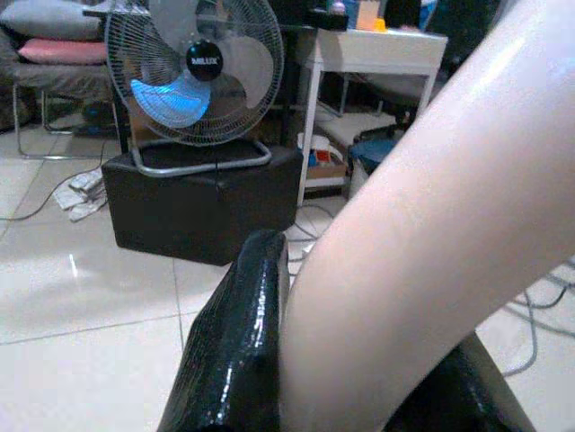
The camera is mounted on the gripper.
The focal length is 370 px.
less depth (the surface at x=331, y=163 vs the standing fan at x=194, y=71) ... the standing fan at x=194, y=71
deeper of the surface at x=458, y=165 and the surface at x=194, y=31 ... the surface at x=194, y=31
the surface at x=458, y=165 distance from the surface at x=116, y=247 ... 1194mm
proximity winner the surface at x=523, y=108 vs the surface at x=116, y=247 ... the surface at x=523, y=108
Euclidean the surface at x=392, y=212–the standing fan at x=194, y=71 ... 886mm
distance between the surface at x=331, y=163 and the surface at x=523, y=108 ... 1407mm
